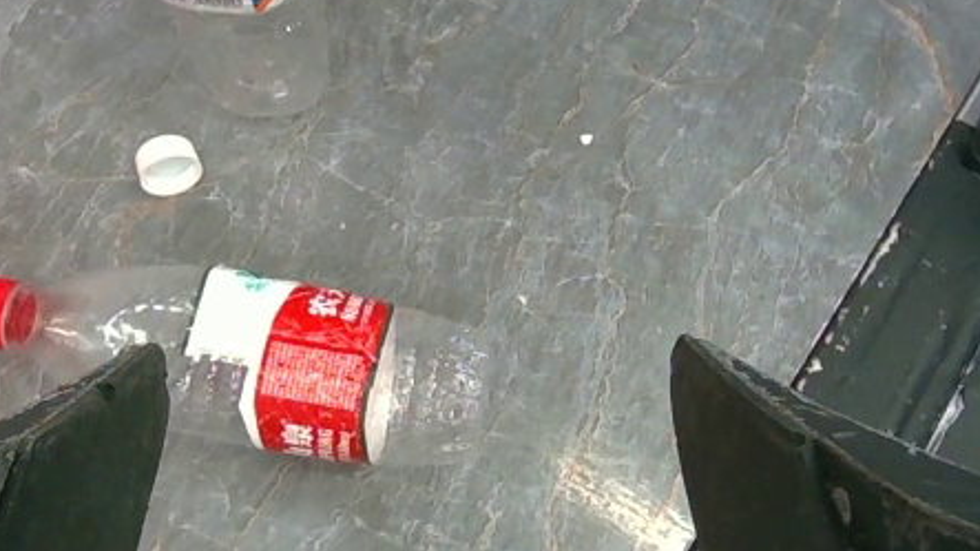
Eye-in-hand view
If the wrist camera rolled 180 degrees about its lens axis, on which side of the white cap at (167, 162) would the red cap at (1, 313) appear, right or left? right
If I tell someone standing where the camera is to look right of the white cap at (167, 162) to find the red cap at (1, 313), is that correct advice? no
